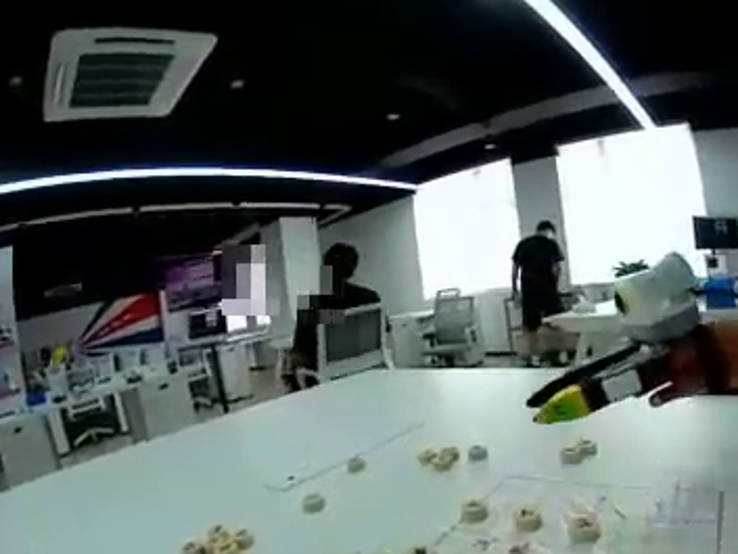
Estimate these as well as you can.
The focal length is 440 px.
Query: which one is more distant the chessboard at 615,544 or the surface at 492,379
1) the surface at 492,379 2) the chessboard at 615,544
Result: 1
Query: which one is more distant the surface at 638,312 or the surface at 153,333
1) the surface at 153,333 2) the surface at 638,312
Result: 1
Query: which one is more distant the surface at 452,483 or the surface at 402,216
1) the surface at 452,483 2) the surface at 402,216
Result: 2
